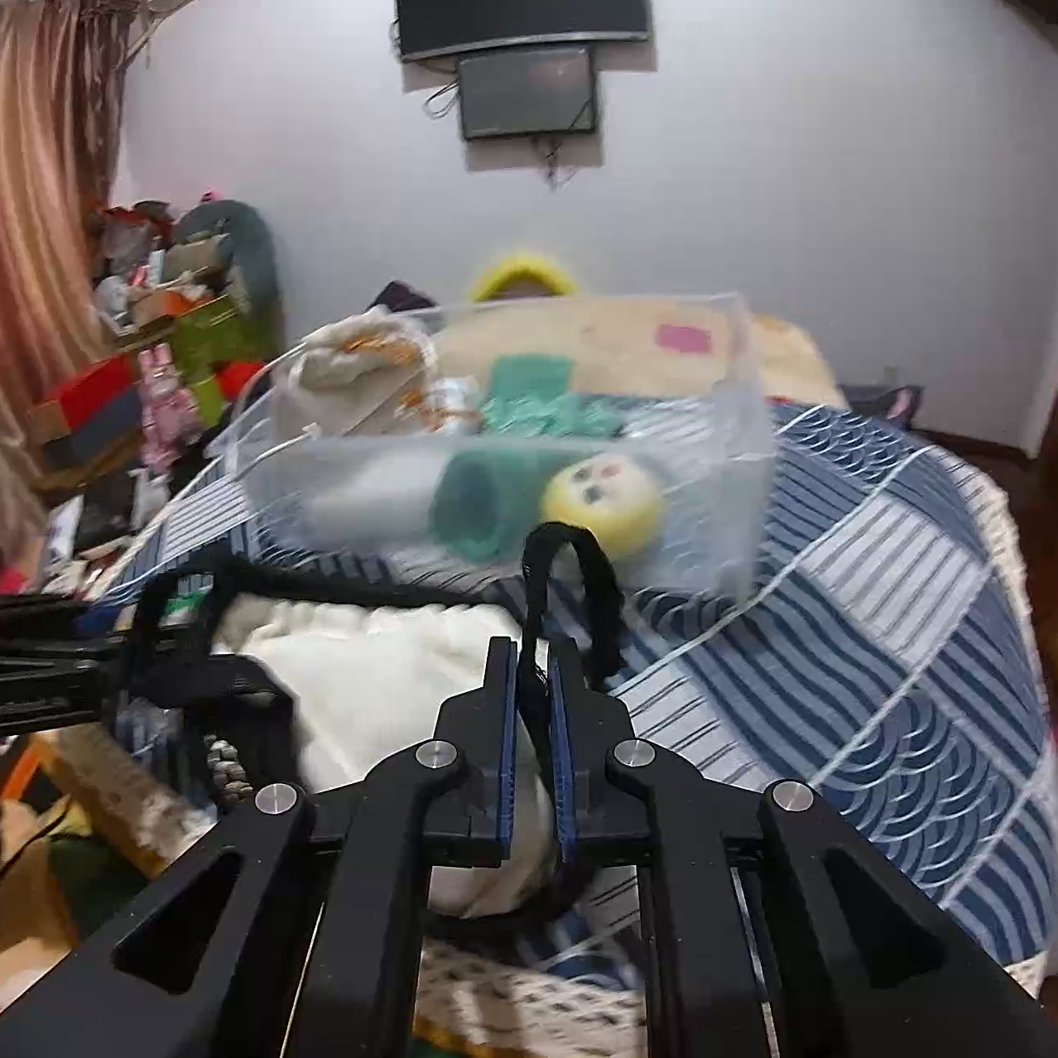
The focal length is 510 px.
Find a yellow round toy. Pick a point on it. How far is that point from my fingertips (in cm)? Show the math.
Where the fingertips would meet: pixel (528, 674), depth ≈ 12.9 cm
Yellow round toy: pixel (610, 495), depth ≈ 17.5 cm
Forward = object depth - fingertip depth = 17.5 - 12.9 = 4.6 cm
Right of the fingertips ≈ 2.8 cm
Down from the fingertips ≈ -4.9 cm
Distance = √(forward² + right² + down²) = √(4.6² + 2.8² + (-4.9)²) = 7.3 cm
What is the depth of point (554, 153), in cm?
121.2
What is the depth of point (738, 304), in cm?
23.7
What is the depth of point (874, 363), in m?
1.40
